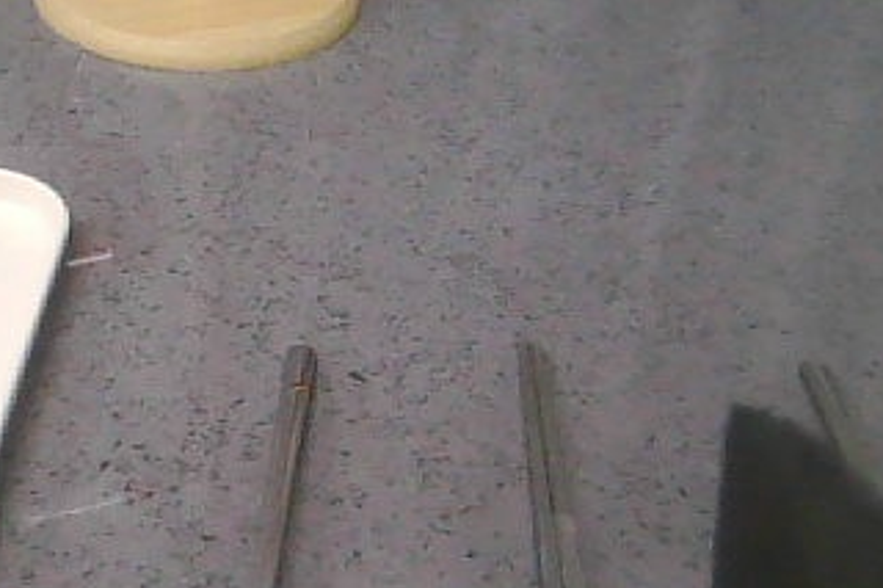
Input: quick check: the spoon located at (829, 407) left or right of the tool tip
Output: right
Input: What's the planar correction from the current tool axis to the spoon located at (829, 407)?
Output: right 0.152 m and down 0.137 m
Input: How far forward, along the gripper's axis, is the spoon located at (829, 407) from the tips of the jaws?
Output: around 0.267 m
